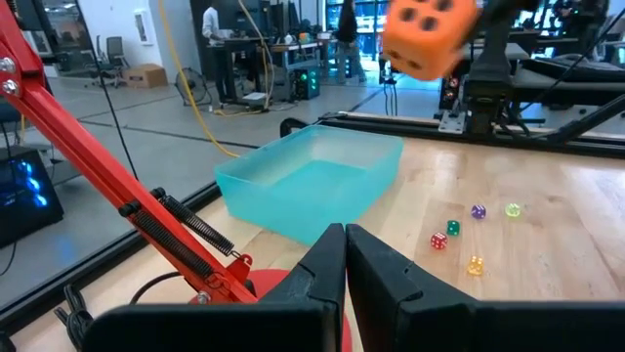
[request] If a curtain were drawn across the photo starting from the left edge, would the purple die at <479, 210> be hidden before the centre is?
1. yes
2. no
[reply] 2. no
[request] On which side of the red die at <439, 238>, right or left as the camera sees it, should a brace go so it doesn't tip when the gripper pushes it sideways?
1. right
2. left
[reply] 1. right
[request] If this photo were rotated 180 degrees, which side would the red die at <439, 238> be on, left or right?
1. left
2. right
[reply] 1. left
